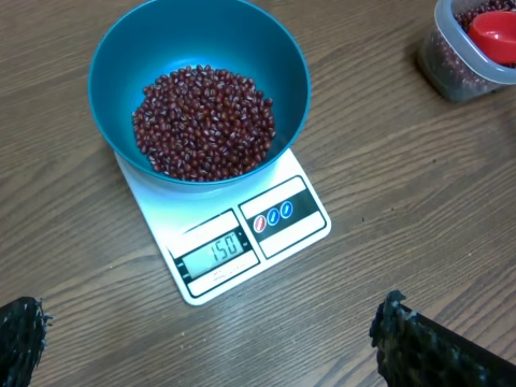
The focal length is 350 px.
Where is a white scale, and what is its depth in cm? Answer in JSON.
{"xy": [228, 230], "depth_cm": 31.8}
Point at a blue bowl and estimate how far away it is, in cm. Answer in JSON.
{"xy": [173, 33], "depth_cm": 31.4}
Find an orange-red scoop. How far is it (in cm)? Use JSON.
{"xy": [507, 33], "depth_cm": 37.2}
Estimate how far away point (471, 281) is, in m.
0.336
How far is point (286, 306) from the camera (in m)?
0.320
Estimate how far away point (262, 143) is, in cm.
30.3
